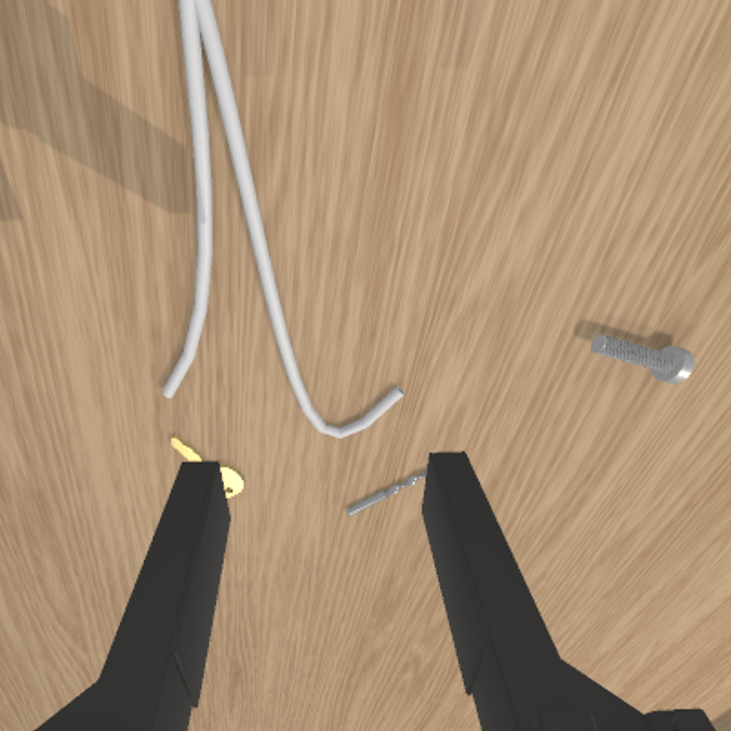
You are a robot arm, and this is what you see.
Depth to the bolt at <660, 362>, please. Tell me briefly.
=> Depth: 20.7 cm.
State how much farther from the camera pixel <391, 402> is than pixel <197, 253>. Tell me briefly.
=> Roughly 3.9 cm farther from the camera.
Judging by depth only, is pixel <317, 62> nearer to the viewer than the key at <230, 470>? Return a boolean.
=> true
Estimate the distance from the camera to pixel <270, 233>. Answer in a sentence.
=> I'd estimate 17.1 cm.
So how far away from us is pixel <531, 384> in this picture? Tell me briefly.
=> Maybe 22.0 cm.
Along the viewing direction, how far away is pixel <17, 450>? Answer in a sentence.
=> I'd estimate 20.6 cm.
